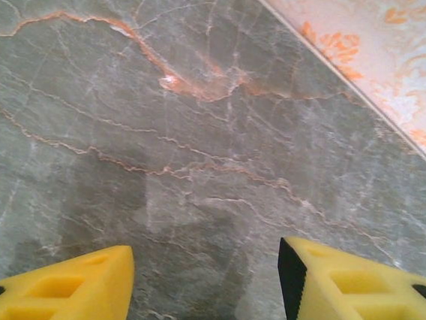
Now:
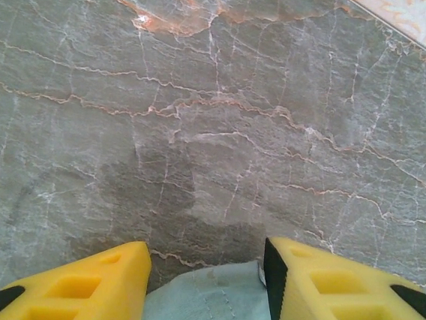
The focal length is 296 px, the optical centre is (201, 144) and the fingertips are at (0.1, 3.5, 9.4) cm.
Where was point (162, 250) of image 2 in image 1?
[159, 311]
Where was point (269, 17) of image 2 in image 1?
[282, 94]
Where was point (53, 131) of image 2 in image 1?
[67, 181]
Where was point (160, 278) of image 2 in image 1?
out of view
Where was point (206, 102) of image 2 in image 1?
[218, 168]
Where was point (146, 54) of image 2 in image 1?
[168, 114]
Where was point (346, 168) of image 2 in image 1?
[331, 241]
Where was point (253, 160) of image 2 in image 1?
[254, 227]
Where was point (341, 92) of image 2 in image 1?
[335, 170]
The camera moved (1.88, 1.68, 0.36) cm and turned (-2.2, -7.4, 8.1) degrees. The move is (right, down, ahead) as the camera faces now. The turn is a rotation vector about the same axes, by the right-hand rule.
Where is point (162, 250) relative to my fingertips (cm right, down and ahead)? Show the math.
Same point in image 1: (159, 311)
Lens distortion: small
Corrected for the turn = (159, 311) rotated by (2.2, 7.4, -8.1) degrees = (220, 297)
Shift in x = 220 − 162 = 58 px
Pixels from centre = 220 − 201 = 19 px
Depth = (focal length × move right − pixels from centre × move ahead) ÷ shift = (296 × 1.88 − 19 × 0.36) ÷ 58 = (556.48 − 6.84) ÷ 58 = 549.64 ÷ 58 = 9.5 cm
Right of the camera = (x − centre x) × depth ÷ focal length = (162 − 201) × 9.5 ÷ 296 = -1.3 cm
Down from the camera = (y − centre y) × depth ÷ focal length = (250 − 144) × 9.5 ÷ 296 = 3.4 cm
Offset = (right, down, depth) − fingertips = (-1.3, 3.4, 9.5) − (0.1, 3.5, 9.4) = (-1.4, -0.1, 0.1) cm
If I closed now, would that point be between the fingertips? yes
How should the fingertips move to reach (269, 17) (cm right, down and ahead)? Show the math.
Same point in image 1: (282, 94)
Lens distortion: small
Corrected for the turn = (282, 94) rotated by (2.2, 7.4, -8.1) degrees = (316, 65)
Shift in y = 65 − 17 = 48 px
Pixels from centre = 65 − 144 = -79 px
Depth = (focal length × move down − pixels from centre × move ahead) ÷ shift = (296 × 1.68 − (-79) × 0.36) ÷ 48 = (497.28 − (-28.44)) ÷ 48 = 525.72 ÷ 48 = 11.0 cm
Right of the camera = (x − centre x) × depth ÷ focal length = (269 − 201) × 11.0 ÷ 296 = 2.5 cm
Down from the camera = (y − centre y) × depth ÷ focal length = (17 − 144) × 11.0 ÷ 296 = -4.7 cm
Offset = (right, down, depth) − fingertips = (2.5, -4.7, 11.0) − (0.1, 3.5, 9.4) = (2.4, -8.2, 1.6) cm
If I closed now, would that point be between the fingertips? no
